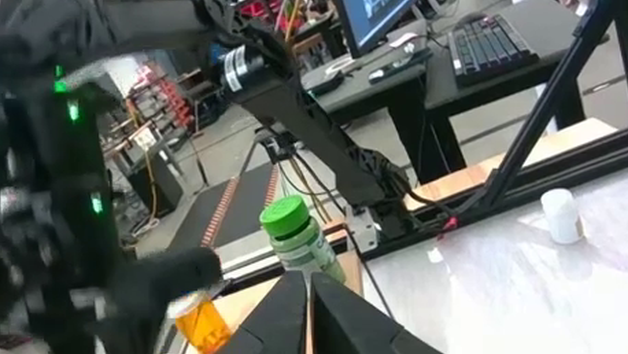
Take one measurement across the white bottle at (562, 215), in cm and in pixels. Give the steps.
Actual span ≈ 6.7 cm
Edges: (555, 190), (571, 242)
Apparent span = √((571 − 555)² + (242 − 190)²) = 54 px
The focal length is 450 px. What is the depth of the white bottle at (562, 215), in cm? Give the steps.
Distance = focal length × actual span / apparent span = 450 × 6.7 / 54 = 55.8 cm
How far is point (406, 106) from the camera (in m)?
1.026
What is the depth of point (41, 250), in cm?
25.0
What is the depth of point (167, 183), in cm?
453.7
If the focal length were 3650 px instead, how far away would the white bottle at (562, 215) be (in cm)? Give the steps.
Distance = focal length × actual span / apparent span = 3650 × 6.7 / 54 = 452.9 cm
